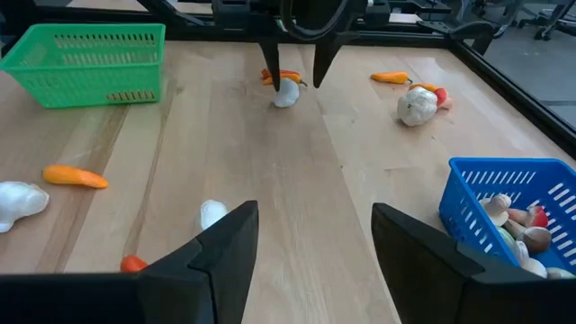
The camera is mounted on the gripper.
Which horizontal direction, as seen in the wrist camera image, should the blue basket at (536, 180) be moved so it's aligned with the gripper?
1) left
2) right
1
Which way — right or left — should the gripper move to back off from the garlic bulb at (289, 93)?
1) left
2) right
2
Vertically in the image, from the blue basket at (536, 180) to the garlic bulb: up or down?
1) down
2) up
2
